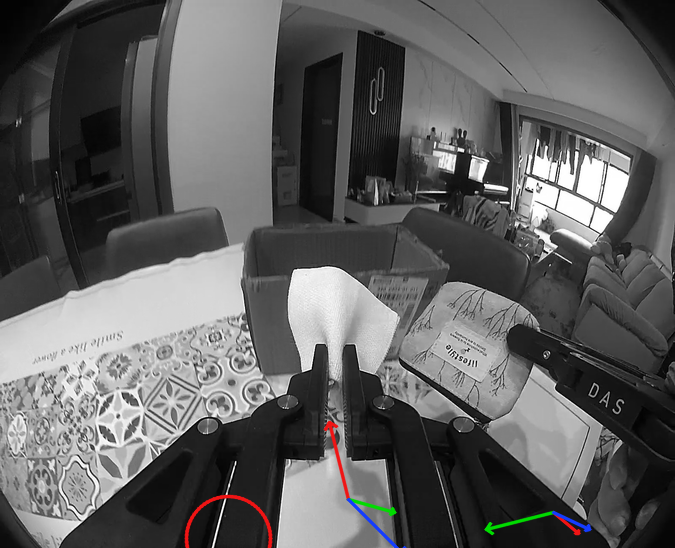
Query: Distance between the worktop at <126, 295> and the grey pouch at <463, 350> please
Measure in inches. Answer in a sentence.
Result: The estimated distance from the grey pouch at <463, 350> to the worktop at <126, 295> is 24.1 in.
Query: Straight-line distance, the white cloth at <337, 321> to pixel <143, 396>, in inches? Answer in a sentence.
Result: The estimated distance from pixel <143, 396> to the white cloth at <337, 321> is 12.2 in.
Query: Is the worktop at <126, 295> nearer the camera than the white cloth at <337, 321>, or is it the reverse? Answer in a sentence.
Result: Between the worktop at <126, 295> and the white cloth at <337, 321>, the one closer to the camera is the white cloth.
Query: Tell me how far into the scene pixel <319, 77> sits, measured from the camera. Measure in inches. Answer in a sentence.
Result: Pixel <319, 77> sits 95.5 in from the camera.
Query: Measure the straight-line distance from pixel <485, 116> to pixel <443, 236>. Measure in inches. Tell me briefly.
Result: Straight-line distance, pixel <485, 116> to pixel <443, 236>: 168.4 in.
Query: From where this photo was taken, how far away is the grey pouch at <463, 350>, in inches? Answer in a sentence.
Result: The camera sees the grey pouch at <463, 350> at a depth of 6.2 in.
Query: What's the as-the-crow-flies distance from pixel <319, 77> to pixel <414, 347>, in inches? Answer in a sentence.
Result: The vector from pixel <319, 77> to pixel <414, 347> has a length of 136.5 in.
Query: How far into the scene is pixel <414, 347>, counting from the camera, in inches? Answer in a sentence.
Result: Judging by eye, pixel <414, 347> is 7.0 in from the camera.
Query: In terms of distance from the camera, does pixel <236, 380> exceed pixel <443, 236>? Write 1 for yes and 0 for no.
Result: 0
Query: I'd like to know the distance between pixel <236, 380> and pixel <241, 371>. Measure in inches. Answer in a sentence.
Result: The distance separating pixel <236, 380> and pixel <241, 371> is roughly 0.6 in.
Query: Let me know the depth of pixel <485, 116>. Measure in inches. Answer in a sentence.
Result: The distance from the camera to pixel <485, 116> is 119.7 in.
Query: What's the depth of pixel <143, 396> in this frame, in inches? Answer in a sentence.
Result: The camera sees pixel <143, 396> at a depth of 10.1 in.
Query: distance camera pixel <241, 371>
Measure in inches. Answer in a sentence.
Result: Along the camera's viewing axis, pixel <241, 371> is 12.6 in out.
